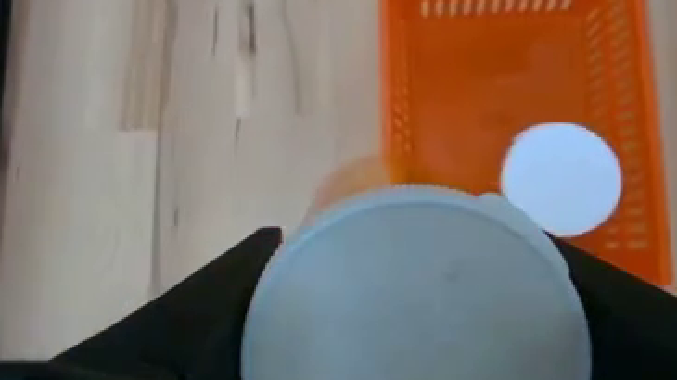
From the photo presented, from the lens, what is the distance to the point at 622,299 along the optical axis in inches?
2.96

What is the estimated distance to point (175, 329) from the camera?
0.069 meters

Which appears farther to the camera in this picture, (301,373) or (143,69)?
(143,69)

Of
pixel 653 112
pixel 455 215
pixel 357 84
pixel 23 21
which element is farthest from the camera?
pixel 23 21

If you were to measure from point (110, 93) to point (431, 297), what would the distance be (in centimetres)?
30.1

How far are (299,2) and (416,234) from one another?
275 mm

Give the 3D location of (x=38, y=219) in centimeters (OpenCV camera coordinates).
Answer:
(-16.5, 1.6, 33.3)

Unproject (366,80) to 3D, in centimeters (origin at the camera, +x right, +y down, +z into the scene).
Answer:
(1.5, -5.8, 31.7)

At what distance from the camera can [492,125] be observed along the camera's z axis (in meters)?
0.303

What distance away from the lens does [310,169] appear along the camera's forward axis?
31.6 cm

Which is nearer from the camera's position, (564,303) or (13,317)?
(564,303)

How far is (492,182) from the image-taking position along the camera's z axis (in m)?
0.300

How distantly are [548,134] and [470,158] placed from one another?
0.234 ft

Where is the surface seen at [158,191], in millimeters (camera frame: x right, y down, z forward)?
(-96, 1, 325)

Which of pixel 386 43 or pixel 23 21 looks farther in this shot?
pixel 23 21

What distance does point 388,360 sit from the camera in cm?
7.8

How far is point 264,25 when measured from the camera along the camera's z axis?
0.327 metres

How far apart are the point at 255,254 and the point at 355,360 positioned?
0.081 feet

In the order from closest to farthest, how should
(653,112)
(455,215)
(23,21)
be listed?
(455,215)
(653,112)
(23,21)

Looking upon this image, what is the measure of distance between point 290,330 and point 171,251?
25.8 cm

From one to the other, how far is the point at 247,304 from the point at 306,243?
0.013 meters

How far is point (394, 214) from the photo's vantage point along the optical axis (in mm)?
75

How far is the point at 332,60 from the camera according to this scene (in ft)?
1.050
